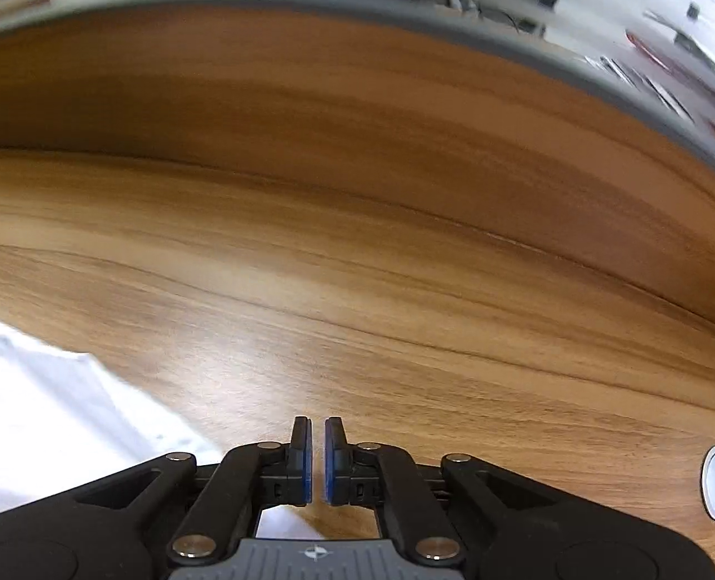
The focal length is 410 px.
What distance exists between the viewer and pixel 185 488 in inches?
2.90

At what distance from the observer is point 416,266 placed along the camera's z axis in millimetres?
225

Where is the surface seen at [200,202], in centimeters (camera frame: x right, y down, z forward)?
(-9.5, -5.5, 23.6)

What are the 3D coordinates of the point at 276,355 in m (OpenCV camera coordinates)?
(-0.037, 0.030, 0.186)

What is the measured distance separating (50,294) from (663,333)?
1.266 ft

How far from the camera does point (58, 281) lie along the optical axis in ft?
0.632

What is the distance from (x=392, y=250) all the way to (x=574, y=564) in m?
0.194

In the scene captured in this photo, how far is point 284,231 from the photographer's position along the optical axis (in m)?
0.229

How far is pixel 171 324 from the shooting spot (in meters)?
0.187

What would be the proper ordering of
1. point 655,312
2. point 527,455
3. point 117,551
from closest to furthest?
point 117,551
point 527,455
point 655,312

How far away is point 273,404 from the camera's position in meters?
0.172

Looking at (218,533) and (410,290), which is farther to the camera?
(410,290)

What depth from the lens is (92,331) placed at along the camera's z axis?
0.179 m

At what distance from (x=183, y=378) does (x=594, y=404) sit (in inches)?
8.22

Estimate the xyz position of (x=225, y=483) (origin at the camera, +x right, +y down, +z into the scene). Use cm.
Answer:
(-2.6, 3.8, 7.2)

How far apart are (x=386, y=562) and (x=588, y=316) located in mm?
220

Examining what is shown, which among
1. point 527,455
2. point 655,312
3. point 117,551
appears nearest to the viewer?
point 117,551

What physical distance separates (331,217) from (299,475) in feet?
0.572

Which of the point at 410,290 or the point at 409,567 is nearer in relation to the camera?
the point at 409,567

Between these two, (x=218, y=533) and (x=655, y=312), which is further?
(x=655, y=312)

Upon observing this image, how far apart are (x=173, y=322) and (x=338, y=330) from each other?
3.22 inches

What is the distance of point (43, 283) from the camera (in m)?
0.190

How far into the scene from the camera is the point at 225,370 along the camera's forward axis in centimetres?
17.8
